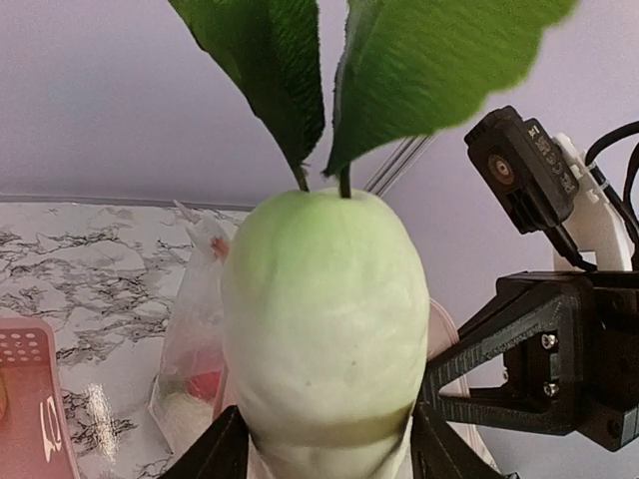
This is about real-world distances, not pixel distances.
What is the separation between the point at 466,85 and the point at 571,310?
0.348 feet

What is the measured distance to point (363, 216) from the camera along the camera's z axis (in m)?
0.072

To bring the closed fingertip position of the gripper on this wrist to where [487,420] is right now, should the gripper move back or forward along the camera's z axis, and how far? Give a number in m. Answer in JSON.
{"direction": "forward", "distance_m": 0.022}

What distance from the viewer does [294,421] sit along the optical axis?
0.073 meters

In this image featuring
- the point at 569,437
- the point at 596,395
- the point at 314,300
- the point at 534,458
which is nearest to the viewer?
the point at 314,300

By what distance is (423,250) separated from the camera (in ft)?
2.319

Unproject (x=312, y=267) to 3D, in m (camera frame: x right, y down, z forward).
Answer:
(-0.003, 0.004, 0.067)

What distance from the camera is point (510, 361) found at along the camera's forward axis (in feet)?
0.439

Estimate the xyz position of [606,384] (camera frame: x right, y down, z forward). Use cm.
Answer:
(11.2, 5.5, 9.4)

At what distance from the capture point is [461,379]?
0.413ft

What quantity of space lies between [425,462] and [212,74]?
1.536ft

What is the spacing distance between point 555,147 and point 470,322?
0.276 ft

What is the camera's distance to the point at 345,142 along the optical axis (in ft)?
0.209

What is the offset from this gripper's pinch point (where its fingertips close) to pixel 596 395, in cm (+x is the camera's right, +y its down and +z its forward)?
(10.9, 0.8, 0.4)

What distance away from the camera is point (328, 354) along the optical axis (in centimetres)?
6.9

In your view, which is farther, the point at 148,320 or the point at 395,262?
the point at 148,320

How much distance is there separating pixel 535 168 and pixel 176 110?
17.51 inches

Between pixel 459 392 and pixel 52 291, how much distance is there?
0.419 meters

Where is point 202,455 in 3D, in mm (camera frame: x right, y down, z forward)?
(-28, 48, 64)

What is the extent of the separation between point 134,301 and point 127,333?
0.046 m

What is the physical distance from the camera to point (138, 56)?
32.1 cm

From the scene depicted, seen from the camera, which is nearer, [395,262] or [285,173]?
[395,262]

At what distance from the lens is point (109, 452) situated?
242 millimetres

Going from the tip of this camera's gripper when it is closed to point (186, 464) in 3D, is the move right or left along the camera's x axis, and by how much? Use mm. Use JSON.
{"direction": "left", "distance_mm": 32}

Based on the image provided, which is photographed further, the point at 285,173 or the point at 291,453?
the point at 285,173

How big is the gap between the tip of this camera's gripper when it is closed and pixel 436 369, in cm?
5.0

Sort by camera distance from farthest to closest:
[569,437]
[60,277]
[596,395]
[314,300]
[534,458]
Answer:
[534,458] > [569,437] > [60,277] > [596,395] > [314,300]
